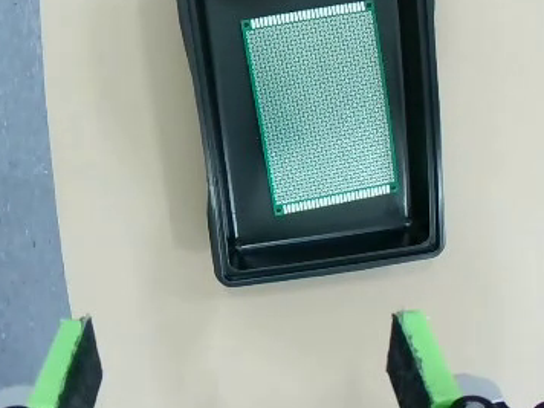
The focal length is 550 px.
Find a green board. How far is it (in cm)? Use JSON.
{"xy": [312, 58], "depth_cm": 31.9}
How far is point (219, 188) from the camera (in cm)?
31.1
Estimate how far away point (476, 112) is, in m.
0.333
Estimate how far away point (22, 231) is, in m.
1.241
